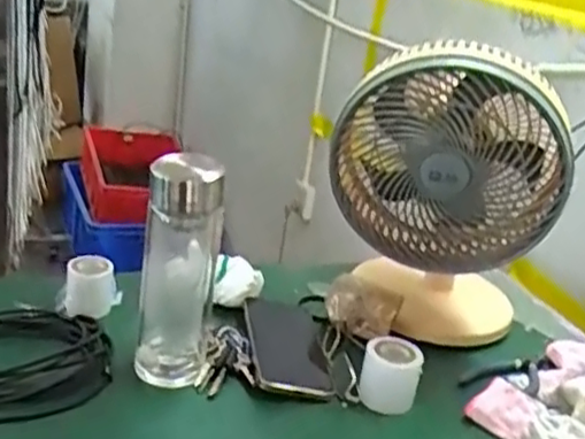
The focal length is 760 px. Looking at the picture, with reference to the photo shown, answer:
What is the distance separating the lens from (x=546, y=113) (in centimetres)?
71.5

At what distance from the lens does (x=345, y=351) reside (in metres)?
0.764

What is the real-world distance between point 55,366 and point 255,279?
0.818ft

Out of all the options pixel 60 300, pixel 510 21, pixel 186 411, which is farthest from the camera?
pixel 510 21

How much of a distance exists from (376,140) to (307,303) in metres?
0.213

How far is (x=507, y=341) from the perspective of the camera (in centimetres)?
87.4

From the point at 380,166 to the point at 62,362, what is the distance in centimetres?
37.3

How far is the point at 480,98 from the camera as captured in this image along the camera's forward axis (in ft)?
2.441

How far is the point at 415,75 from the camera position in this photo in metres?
0.744

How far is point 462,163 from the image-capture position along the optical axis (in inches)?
29.14

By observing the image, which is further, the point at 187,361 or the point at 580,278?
the point at 580,278

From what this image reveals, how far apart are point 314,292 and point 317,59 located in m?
1.236

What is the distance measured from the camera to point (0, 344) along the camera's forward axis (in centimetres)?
71.2

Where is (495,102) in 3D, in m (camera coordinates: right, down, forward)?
(0.192, -0.110, 0.731)

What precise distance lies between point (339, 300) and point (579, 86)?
43.0cm

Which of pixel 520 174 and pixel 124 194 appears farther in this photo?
pixel 124 194

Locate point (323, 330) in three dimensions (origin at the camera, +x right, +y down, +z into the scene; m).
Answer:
(0.034, 0.122, 0.843)

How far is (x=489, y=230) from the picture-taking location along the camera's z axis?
0.812 m

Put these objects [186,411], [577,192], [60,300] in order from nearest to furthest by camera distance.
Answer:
[186,411] < [60,300] < [577,192]

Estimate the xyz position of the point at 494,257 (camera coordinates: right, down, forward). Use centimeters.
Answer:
(20.5, 3.9, 78.2)

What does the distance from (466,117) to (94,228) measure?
1865 millimetres

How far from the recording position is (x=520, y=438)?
697mm
